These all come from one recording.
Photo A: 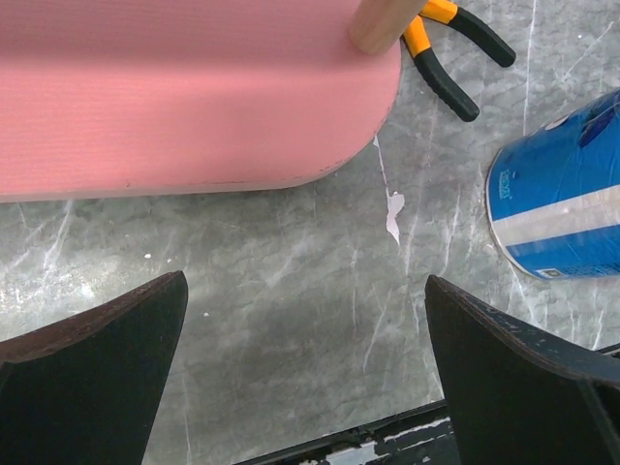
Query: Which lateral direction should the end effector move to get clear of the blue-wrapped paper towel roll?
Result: Left.
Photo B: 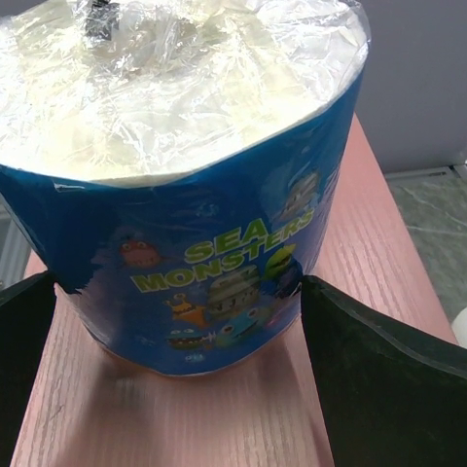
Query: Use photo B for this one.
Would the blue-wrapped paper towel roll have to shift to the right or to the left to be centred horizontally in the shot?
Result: Right.
